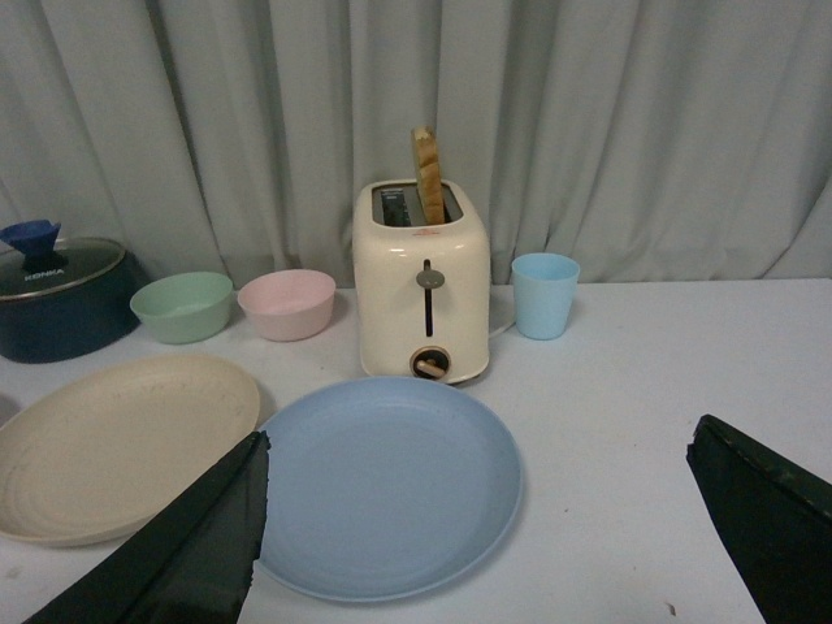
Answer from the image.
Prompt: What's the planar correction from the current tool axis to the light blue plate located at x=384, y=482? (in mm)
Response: left: 35 mm / down: 256 mm

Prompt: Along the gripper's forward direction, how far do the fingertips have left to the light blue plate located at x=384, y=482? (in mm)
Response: 220 mm

